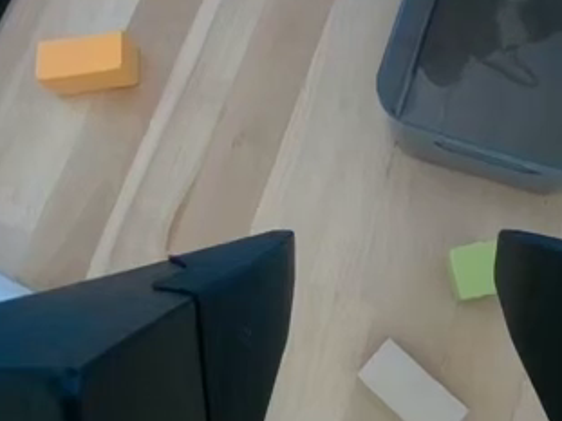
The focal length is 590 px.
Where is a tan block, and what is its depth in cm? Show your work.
Position in the image: (412, 392)
Edges: (395, 413), (431, 374)
Size in the image = √((431 − 395)² + (413 − 374)²) = 53 px
Actual size ≈ 3.1 cm
Distance from the camera = focal length × actual size ÷ size in the image = 590 × 3.1 ÷ 53 = 34.5 cm
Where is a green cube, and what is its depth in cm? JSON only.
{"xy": [476, 268], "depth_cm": 34.2}
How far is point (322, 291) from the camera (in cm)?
36.9
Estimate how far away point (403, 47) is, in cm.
37.7
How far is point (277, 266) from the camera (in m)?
0.091
